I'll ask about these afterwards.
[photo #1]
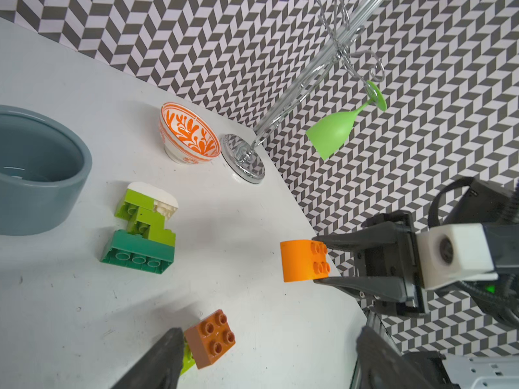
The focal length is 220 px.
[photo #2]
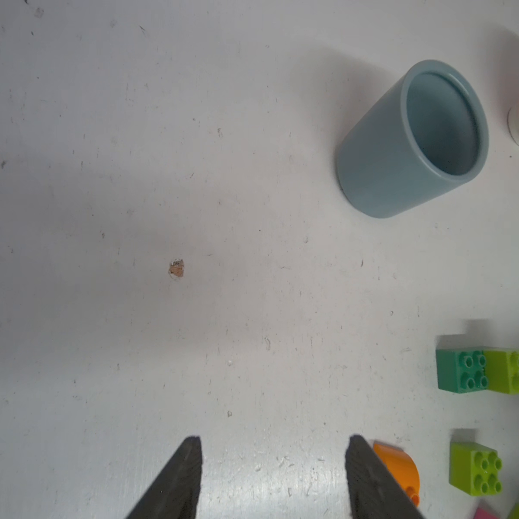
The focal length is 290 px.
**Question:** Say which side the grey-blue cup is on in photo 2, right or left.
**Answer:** right

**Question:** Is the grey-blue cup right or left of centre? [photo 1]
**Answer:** left

